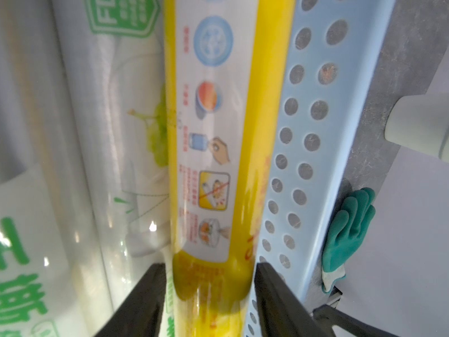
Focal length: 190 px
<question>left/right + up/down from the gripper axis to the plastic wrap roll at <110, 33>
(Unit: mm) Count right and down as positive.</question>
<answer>[-30, -96]</answer>
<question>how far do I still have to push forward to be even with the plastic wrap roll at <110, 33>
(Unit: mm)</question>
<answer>8</answer>
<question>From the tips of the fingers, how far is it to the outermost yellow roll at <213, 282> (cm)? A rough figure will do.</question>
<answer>2</answer>
